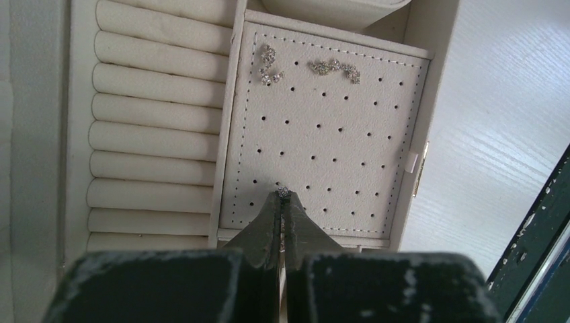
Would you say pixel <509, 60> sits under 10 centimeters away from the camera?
No
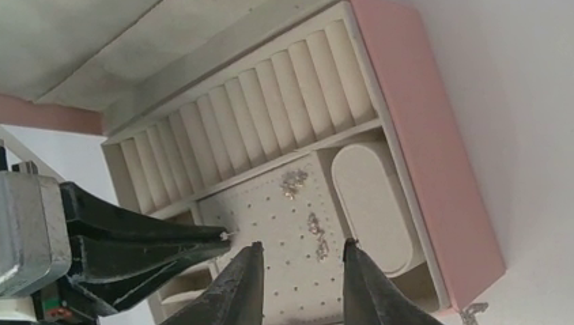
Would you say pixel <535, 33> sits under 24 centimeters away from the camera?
No
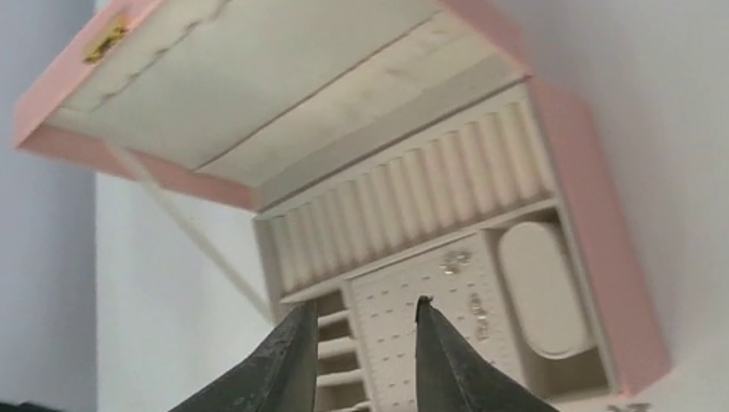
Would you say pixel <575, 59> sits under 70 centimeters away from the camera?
Yes
